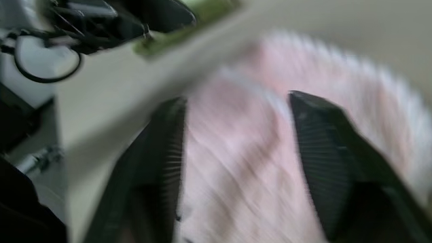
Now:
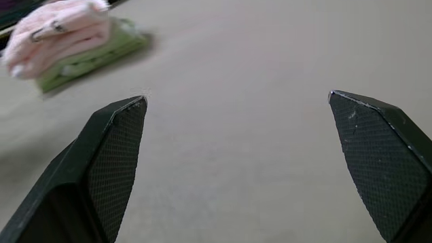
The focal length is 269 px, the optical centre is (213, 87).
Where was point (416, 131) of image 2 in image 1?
on the gripper
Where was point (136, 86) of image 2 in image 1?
[234, 54]
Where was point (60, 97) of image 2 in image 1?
[153, 72]
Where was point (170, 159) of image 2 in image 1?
hidden
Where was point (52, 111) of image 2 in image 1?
[148, 88]
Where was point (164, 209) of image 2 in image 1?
hidden
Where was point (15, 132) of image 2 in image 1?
[117, 110]
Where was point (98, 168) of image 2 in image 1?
on the gripper
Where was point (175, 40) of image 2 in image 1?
out of view
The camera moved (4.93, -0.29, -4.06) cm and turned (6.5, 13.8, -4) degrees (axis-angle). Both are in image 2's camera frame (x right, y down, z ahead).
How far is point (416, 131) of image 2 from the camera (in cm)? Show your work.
In image 1: it moves with the camera, so can't triangulate
Depth ≈ 6.7 cm
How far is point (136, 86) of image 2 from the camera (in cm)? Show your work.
In image 1: (234, 54)
Lens distortion: small
Without the rotation = (234, 54) rotated by (-6.5, -13.8, 4) degrees = (170, 84)
Shift in x = 170 − 136 = 34 px
Pixels from centre = 170 − 213 = -43 px
Depth = (focal length × move right − pixels from centre × move ahead) / shift = (269 × 4.93 − (-43) × (-4.06)) / 34 = (1326.17 − 174.58) / 34 = 1151.59 / 34 = 33.9 cm
